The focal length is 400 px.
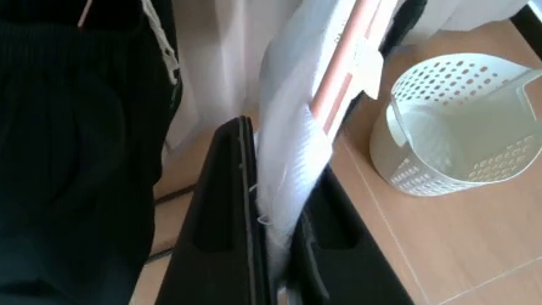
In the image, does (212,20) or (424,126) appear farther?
(424,126)

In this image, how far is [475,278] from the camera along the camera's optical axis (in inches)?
50.22

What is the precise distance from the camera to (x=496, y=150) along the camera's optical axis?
123.0cm

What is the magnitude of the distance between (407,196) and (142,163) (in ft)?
3.510

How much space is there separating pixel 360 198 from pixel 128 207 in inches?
39.27

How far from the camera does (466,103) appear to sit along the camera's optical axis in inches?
52.21

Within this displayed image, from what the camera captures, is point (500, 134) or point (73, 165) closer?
point (73, 165)

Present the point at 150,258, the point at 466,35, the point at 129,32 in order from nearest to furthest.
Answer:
the point at 129,32 → the point at 150,258 → the point at 466,35

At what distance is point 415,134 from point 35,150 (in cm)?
128.9

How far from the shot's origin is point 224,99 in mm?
1102

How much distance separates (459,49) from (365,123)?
48.6 cm

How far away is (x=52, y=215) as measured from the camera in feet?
1.035

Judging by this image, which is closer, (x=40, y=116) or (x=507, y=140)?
(x=40, y=116)

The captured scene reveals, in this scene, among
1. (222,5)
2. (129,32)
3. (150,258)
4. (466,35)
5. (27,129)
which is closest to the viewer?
(27,129)

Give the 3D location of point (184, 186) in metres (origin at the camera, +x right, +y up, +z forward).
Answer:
(-0.290, -0.112, 1.284)

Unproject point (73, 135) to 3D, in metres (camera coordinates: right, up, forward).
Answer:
(-0.159, 0.014, 0.302)

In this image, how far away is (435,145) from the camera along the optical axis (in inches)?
54.15

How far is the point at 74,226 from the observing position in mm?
354

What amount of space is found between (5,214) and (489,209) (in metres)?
1.420

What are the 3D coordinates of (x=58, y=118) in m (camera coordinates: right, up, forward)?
(-0.162, 0.026, 0.284)

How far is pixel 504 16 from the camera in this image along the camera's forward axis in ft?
5.162

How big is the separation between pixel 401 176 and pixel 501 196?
1.402 feet

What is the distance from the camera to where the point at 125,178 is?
0.424 m
